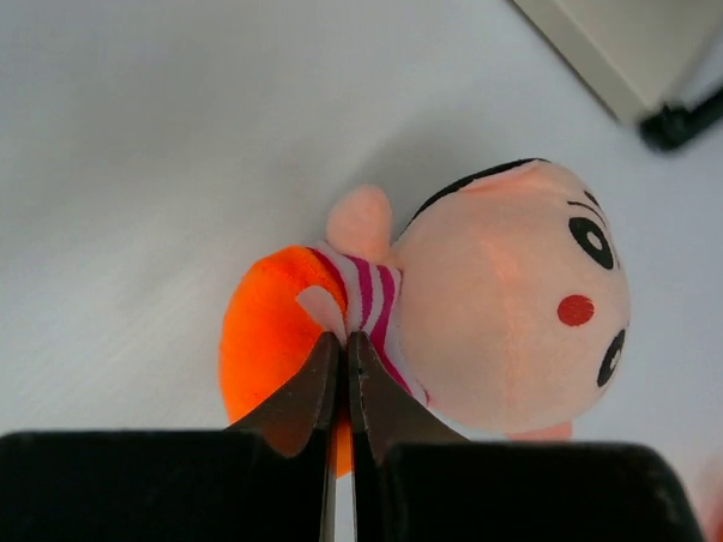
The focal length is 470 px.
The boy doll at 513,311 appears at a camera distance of 0.145 meters.
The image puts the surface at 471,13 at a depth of 0.272 meters.
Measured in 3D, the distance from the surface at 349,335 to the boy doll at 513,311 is 0.051 meters.
